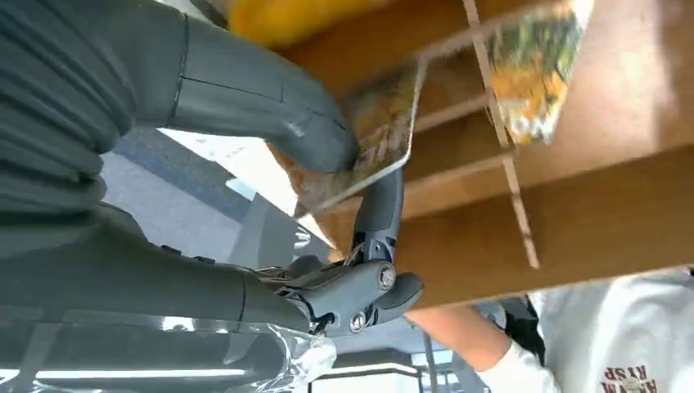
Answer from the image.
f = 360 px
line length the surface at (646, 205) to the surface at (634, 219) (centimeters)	1.1
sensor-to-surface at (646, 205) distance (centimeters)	19.5
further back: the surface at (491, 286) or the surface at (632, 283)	surface at (632, 283)
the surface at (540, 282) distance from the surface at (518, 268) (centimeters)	1.4
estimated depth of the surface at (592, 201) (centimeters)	21.0
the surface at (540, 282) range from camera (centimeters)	20.4
